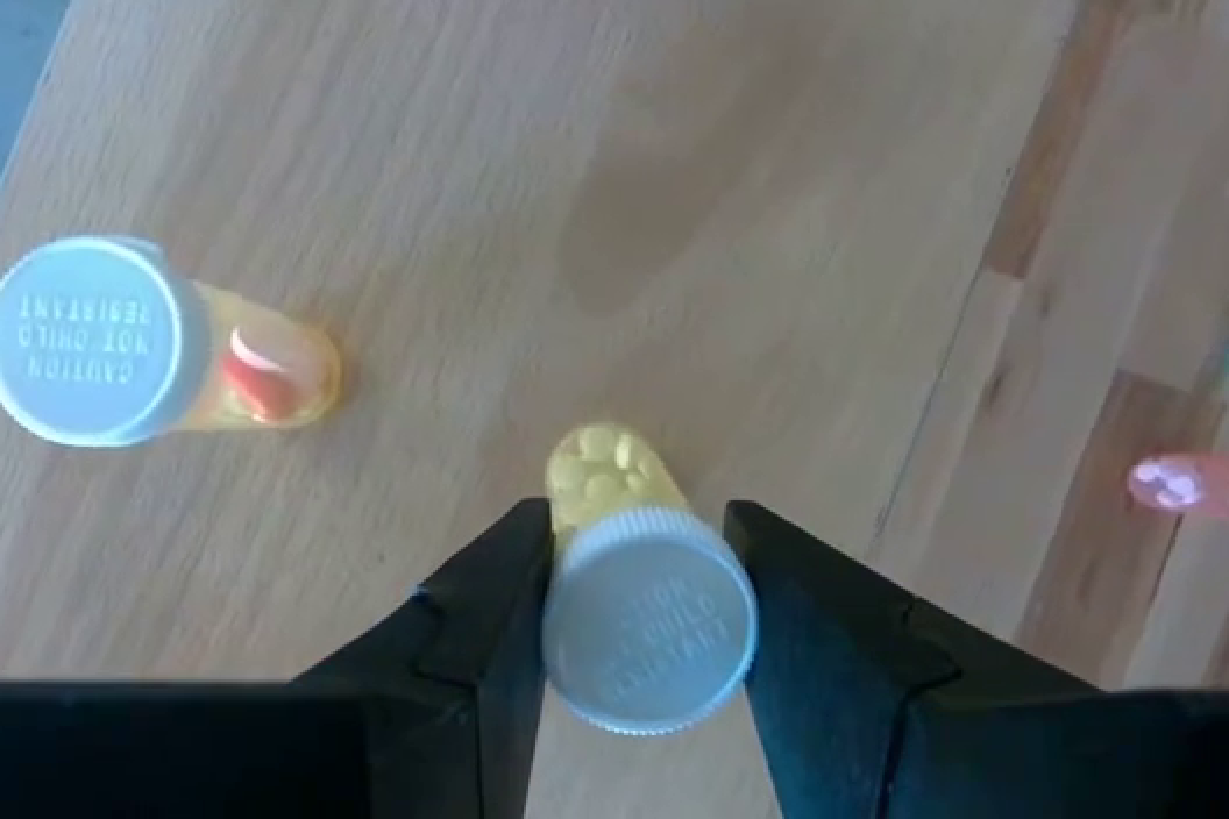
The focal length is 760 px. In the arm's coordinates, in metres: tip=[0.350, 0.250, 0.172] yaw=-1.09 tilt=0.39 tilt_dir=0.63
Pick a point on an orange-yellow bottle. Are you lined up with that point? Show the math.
Orange-yellow bottle: pixel (89, 343)
Where the gripper would land: (651, 538)
Error right in the image ≈ -0.069 m
Error up in the image ≈ 0.026 m
Image right, in the arm's axes = (cos(yaw), sin(yaw)) = (cos(-1.09), sin(-1.09)) = (0.462, -0.887)
Image up, in the arm's axes = (-sin(yaw), cos(yaw)) = (0.887, 0.462)
Move = error right × image right + error up × image up = -0.069 × (0.462, -0.887) + 0.026 × (0.887, 0.462) = (-0.009, 0.073) m
Goal = tip + move = (0.350, 0.250) + (-0.009, 0.073) = (0.341, 0.323) m
Distance to move = √((-0.009)² + 0.073²) = 0.074 m
Lined up (within 0.02 m)? 0.074 ≥ 0.02, so no
